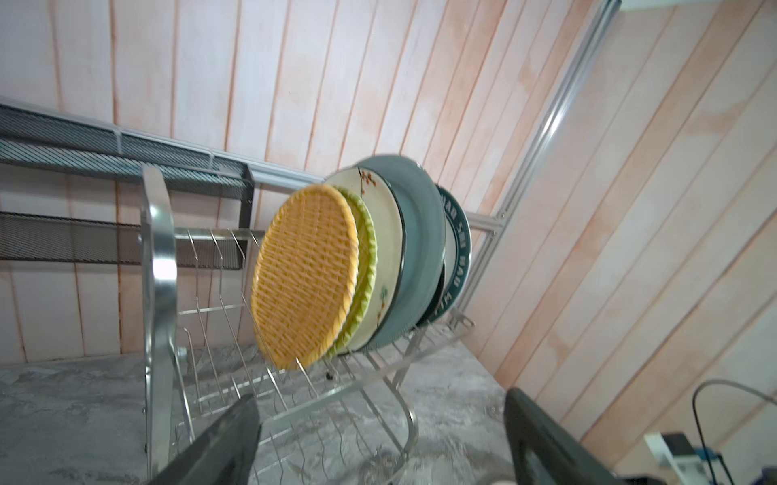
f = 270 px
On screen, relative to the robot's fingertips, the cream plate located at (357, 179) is higher.
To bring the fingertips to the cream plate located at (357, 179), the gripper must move 2 centimetres left, 2 centimetres up and 25 centimetres forward.
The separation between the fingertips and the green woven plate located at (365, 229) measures 18 centimetres.
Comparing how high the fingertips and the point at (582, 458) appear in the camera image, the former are higher.
